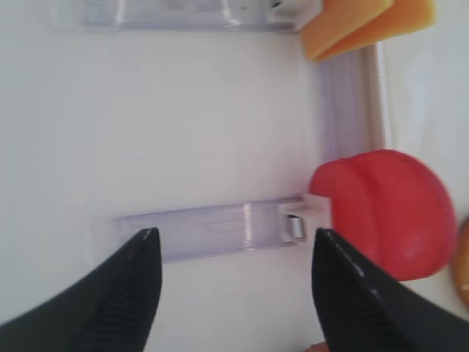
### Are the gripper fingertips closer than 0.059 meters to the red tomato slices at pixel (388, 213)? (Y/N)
N

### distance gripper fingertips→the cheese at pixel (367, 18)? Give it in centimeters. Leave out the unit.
13.1

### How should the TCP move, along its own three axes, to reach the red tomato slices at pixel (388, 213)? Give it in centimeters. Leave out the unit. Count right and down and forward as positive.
[8.4, 3.0, 7.3]

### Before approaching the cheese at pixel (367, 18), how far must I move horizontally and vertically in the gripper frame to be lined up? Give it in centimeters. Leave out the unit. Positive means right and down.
[6.5, -7.0]

